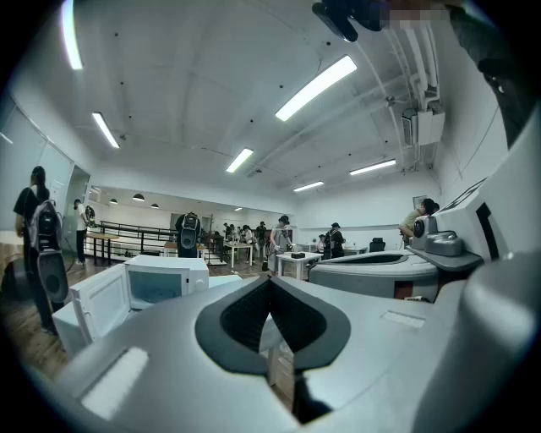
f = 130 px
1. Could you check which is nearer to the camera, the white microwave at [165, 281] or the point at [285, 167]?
white microwave at [165, 281]
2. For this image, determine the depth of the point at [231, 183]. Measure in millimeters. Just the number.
4659
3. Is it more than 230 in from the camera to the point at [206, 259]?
No.
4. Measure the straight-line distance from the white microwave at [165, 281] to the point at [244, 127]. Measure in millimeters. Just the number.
3293
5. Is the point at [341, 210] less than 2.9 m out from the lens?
No.
